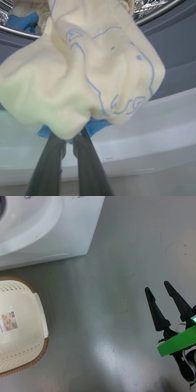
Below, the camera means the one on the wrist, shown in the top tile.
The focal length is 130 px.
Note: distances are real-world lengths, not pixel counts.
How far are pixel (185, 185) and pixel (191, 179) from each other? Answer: about 32 millimetres
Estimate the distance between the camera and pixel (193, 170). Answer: about 456 millimetres
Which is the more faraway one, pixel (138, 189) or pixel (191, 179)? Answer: pixel (191, 179)
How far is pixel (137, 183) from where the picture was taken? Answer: about 374 millimetres
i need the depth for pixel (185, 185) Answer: about 416 millimetres
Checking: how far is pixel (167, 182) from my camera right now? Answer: about 403 millimetres
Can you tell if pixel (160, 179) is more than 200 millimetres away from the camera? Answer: yep
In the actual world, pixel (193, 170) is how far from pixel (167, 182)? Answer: about 114 millimetres
